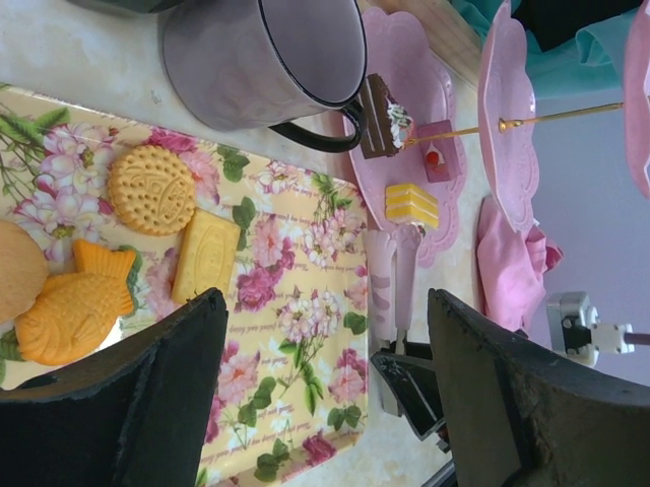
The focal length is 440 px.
[request] Suppose the lens is sharp at the distance of the brown cake at 389,129. Is the brown snack at 152,190 blurry from being in front of the focus or behind the focus?
[reply] in front of the focus
[request] If this photo were flipped top-to-bottom, which side of the yellow cake slice at 409,203 would the brown snack at 152,190 be on: left or right?
[reply] left
[request] Comparing closeness to the camera, which of these claims is accurate: the brown snack at 152,190 is nearer or the brown cake at 389,129 is nearer?
[reply] the brown snack is nearer
[request] If the robot shifts sideways to the camera's right, does it go away from or toward the flower-patterned tray at 6,152?
[reply] away from
[request] If a strip of tape covers one side edge of the picture far enough to hide the brown cake at 389,129 but not the brown snack at 152,190, which edge is it on: right or left?
[reply] right
